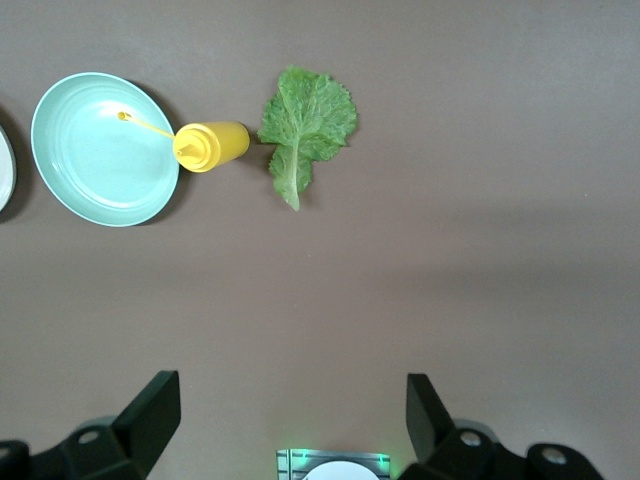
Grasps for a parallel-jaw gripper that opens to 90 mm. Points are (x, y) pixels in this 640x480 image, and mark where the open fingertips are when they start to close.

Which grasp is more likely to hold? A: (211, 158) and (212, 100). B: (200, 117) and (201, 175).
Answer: B

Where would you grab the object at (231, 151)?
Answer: [[193, 113], [211, 179]]

